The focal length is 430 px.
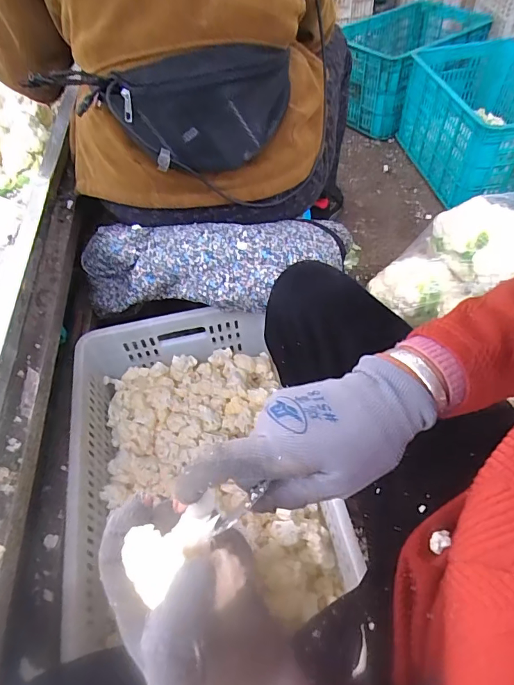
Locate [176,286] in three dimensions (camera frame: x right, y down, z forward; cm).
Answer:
(-13.1, -9.1, 70.1)

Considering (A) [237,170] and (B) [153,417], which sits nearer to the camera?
(A) [237,170]

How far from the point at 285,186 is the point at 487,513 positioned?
611 mm

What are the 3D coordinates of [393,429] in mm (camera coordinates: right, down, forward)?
(83, 53, 262)

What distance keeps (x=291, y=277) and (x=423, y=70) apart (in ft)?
4.400

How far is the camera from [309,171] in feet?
2.362

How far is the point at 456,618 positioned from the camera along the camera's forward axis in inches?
7.12

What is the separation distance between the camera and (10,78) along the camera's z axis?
76.7 cm

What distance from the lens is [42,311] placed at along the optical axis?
629 millimetres

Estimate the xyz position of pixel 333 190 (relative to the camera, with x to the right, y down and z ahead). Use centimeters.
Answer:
(23.4, -46.7, 132.4)

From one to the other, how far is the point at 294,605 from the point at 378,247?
3.187 ft

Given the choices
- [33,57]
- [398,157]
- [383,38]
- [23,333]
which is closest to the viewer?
[23,333]

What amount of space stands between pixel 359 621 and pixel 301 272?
35.4cm

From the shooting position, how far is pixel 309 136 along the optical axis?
707 millimetres

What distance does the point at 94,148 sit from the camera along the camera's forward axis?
0.699 metres

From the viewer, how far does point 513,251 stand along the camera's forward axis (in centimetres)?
65.8

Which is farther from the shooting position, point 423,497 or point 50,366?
point 50,366

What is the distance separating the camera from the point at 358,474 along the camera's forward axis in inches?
9.93

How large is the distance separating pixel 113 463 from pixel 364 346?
46.2 cm

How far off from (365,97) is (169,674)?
1.941 metres

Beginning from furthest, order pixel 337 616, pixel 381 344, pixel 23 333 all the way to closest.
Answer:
pixel 23 333, pixel 381 344, pixel 337 616

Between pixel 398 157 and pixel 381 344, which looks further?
pixel 398 157

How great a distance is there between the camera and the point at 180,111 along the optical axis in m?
0.581
